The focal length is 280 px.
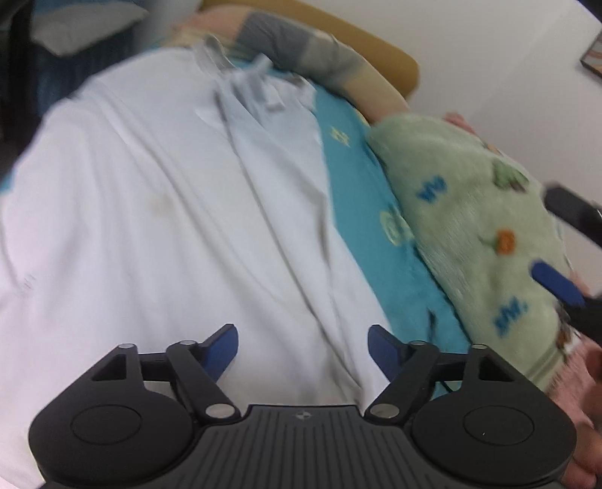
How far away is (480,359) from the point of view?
0.255 ft

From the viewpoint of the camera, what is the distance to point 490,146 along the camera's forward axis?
463mm

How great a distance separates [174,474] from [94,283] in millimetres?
177

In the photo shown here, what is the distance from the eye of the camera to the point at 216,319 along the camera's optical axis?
0.195 metres

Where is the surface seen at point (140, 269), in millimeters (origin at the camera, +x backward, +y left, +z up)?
(-183, 124, -9)

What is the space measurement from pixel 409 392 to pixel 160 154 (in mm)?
287

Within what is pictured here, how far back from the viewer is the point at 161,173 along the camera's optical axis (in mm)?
235

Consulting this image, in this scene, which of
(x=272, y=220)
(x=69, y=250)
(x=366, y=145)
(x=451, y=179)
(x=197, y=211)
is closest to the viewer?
(x=69, y=250)

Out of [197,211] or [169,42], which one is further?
[169,42]

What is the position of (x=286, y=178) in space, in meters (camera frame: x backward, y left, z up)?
(-0.326, 0.023, 0.094)

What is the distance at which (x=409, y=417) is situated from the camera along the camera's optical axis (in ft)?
0.195

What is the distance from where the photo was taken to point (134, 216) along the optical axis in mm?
199

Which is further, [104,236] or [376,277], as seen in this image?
[376,277]

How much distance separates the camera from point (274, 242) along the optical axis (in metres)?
0.266

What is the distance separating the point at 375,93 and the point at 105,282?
71.1cm

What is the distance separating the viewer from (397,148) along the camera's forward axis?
442 millimetres

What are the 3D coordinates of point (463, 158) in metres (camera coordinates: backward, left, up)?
(-0.394, -0.264, 0.166)

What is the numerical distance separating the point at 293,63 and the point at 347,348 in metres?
0.634

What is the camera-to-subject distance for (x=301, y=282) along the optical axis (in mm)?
251

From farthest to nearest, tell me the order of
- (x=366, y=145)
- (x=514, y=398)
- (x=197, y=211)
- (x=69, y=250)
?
(x=366, y=145) → (x=197, y=211) → (x=69, y=250) → (x=514, y=398)

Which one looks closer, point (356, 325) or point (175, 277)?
point (175, 277)

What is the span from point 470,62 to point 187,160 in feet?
4.064

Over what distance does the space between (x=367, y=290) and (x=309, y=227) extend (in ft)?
0.297
